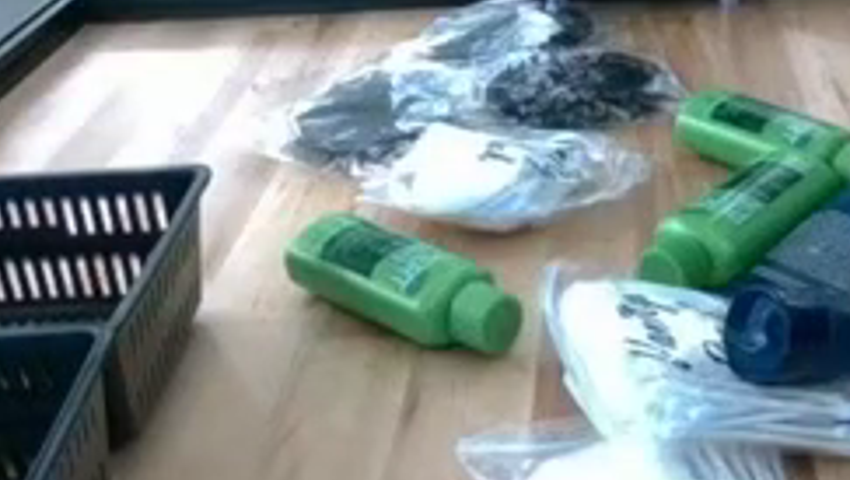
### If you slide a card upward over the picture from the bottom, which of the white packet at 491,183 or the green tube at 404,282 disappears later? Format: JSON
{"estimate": "the white packet"}

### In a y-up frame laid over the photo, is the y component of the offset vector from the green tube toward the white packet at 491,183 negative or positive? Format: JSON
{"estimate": "positive"}

